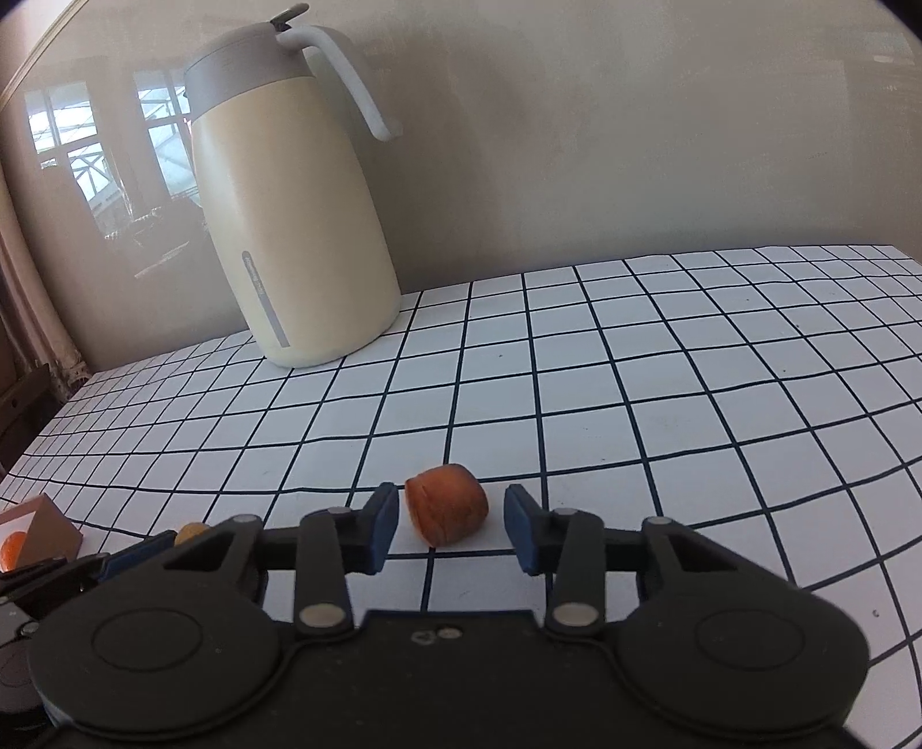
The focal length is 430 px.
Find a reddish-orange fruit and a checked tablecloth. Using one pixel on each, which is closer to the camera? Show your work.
Reddish-orange fruit: at (447, 511), depth ~ 15.6 cm
Checked tablecloth: at (663, 403), depth ~ 20.1 cm
Compare the depths: 15.6 < 20.1
Closer to the camera: reddish-orange fruit
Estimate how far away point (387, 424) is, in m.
0.242
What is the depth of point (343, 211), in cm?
27.7
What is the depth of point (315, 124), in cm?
24.3
